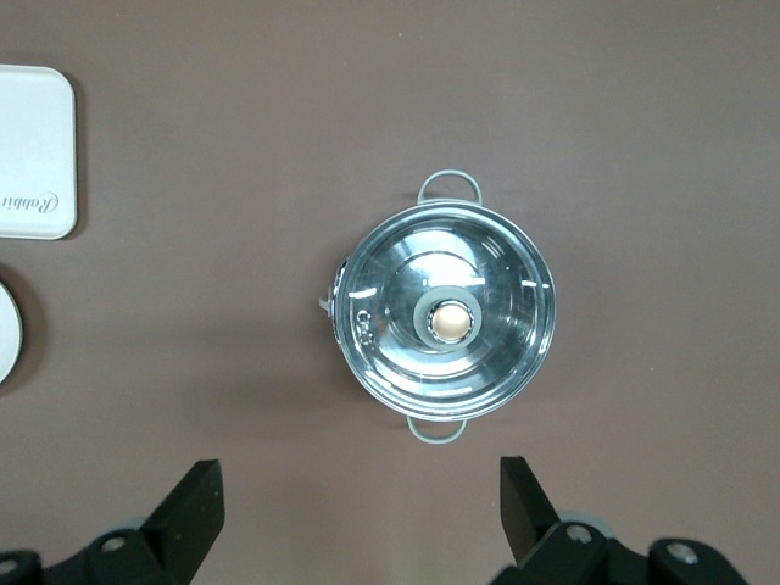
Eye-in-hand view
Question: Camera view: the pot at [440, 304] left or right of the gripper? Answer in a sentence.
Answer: Relative to the gripper, the pot at [440, 304] is on the right.

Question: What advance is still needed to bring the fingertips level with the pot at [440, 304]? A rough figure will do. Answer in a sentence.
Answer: The along-axis distance from the fingertips to the pot at [440, 304] works out to 32 centimeters.

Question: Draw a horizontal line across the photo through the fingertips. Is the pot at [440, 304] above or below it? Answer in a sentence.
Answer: The pot at [440, 304] appears above the fingertips in the photo.

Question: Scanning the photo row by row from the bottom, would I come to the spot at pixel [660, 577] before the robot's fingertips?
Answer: Yes.

